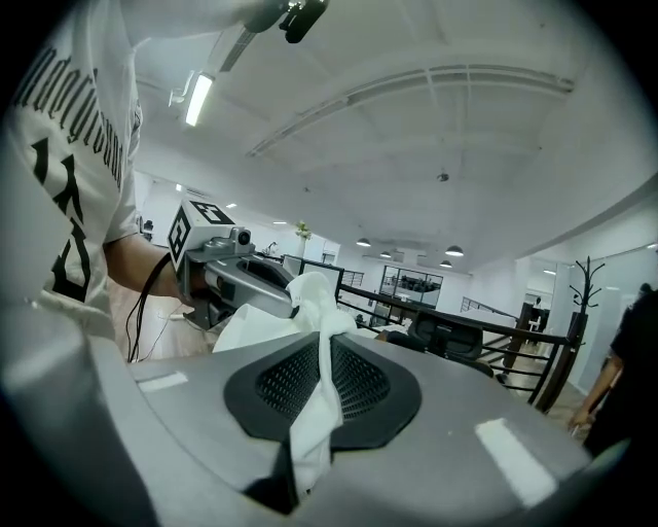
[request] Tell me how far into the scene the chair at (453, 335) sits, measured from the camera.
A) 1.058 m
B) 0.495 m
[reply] B
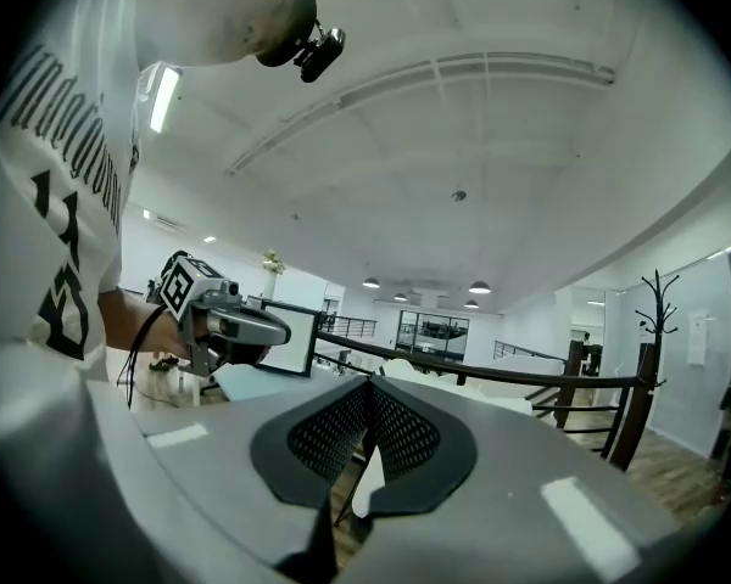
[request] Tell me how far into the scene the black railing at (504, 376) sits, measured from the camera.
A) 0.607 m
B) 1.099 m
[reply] B
